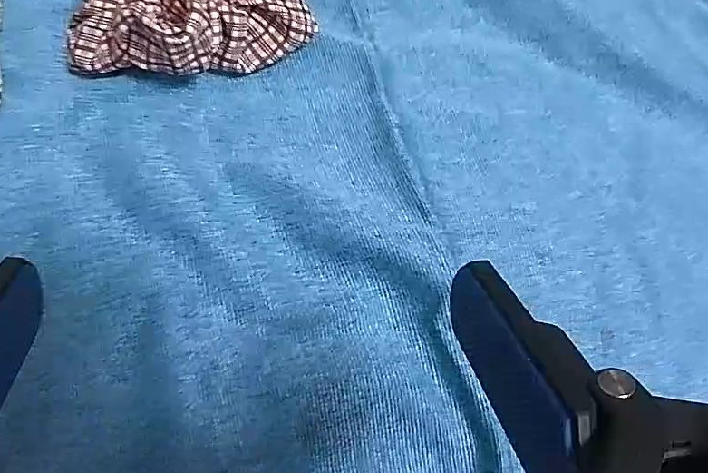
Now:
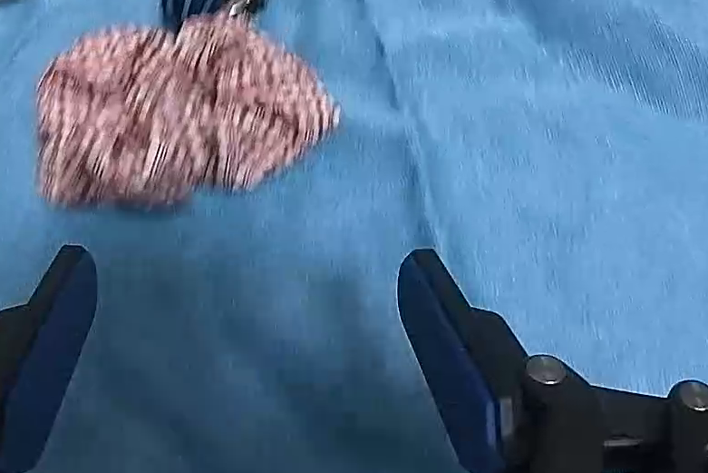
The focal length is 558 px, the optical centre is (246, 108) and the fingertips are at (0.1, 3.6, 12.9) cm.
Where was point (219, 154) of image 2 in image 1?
[230, 40]
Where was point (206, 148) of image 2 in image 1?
[221, 34]
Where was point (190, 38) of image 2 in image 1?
out of view
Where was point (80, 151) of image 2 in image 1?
[118, 25]
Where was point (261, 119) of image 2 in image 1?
[263, 20]
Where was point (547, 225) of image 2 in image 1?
[470, 128]
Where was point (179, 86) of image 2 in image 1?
out of view
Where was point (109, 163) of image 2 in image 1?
[143, 37]
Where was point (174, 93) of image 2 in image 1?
out of view
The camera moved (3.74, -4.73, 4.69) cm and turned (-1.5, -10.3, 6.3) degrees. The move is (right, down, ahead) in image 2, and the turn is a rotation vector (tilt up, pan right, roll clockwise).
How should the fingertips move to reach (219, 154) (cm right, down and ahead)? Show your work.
Match in image 1: (230, 40)
Lens distortion: small
With the camera's turn undone = (230, 40) rotated by (1.5, 10.3, -6.3) degrees = (323, 21)
Parallax in y = 21 - 154 = -133 px
Pixels from centre = 21 - 108 = -87 px
Depth = (focal length · move down - pixels from centre · move ahead) / parallax = (558 · (-4.73) - (-87) · 4.69) / (-133) = (-2639.34 - (-408.03)) / (-133) = -2231.31 / (-133) = 16.8 cm
Right of the camera = (x - centre x) · depth / focal length = (219 - 246) · 16.8 / 558 = -0.8 cm
Down from the camera = (y - centre y) · depth / focal length = (154 - 108) · 16.8 / 558 = 1.4 cm
From the fingertips = (right, down, depth) - fingertips = (-0.8, 1.4, 16.8) - (0.1, 3.6, 12.9) = (-0.9, -2.2, 3.9) cm
Between the fingers? no
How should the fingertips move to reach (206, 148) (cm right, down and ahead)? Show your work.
Match in image 1: (221, 34)
Lens distortion: small
With the camera's turn undone = (221, 34) rotated by (1.5, 10.3, -6.3) degrees = (313, 16)
Parallax in y = 16 - 148 = -132 px
Pixels from centre = 16 - 108 = -92 px
Depth = (focal length · move down - pixels from centre · move ahead) / parallax = (558 · (-4.73) - (-92) · 4.69) / (-132) = (-2639.34 - (-431.48)) / (-132) = -2207.86 / (-132) = 16.7 cm
Right of the camera = (x - centre x) · depth / focal length = (206 - 246) · 16.7 / 558 = -1.2 cm
Down from the camera = (y - centre y) · depth / focal length = (148 - 108) · 16.7 / 558 = 1.2 cm
From the fingertips = (right, down, depth) - fingertips = (-1.2, 1.2, 16.7) - (0.1, 3.6, 12.9) = (-1.3, -2.4, 3.8) cm
Between the fingers? no
